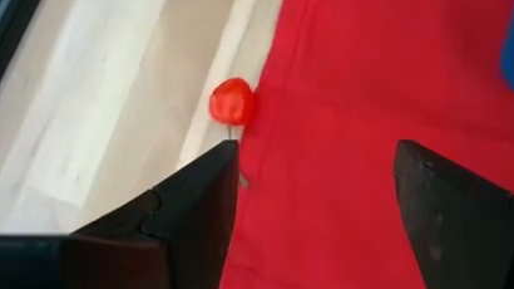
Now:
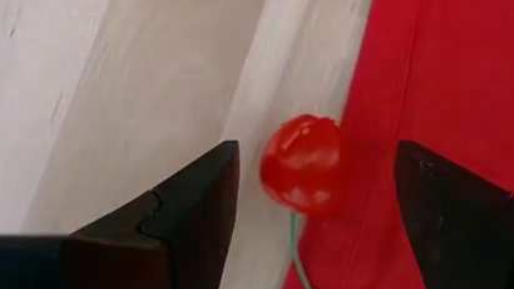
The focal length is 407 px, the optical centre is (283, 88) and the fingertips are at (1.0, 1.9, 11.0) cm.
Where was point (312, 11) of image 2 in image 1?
[249, 27]
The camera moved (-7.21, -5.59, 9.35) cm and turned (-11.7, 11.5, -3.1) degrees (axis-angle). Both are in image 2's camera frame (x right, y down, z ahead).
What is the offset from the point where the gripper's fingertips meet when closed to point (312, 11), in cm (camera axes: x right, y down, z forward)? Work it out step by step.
Match in image 1: (249, 27)
Lens distortion: small
With the camera's turn undone = (249, 27) rotated by (11.7, -11.5, 3.1) degrees = (166, -71)
Parallax in x = 166 - 312 = -146 px
Pixels from centre = 166 - 283 = -117 px
Depth = (focal length * move right - pixels from centre * move ahead) / parallax = (407 * (-7.21) - (-117) * 9.35) / (-146) = (-2934.47 - (-1093.95)) / (-146) = -1840.52 / (-146) = 12.6 cm
Right of the camera = (x - centre x) * depth / focal length = (312 - 283) * 12.6 / 407 = 0.9 cm
Down from the camera = (y - centre y) * depth / focal length = (11 - 88) * 12.6 / 407 = -2.4 cm
Offset = (right, down, depth) - fingertips = (0.9, -2.4, 12.6) - (1.0, 1.9, 11.0) = (-0.1, -4.3, 1.6) cm
Between the fingers? no
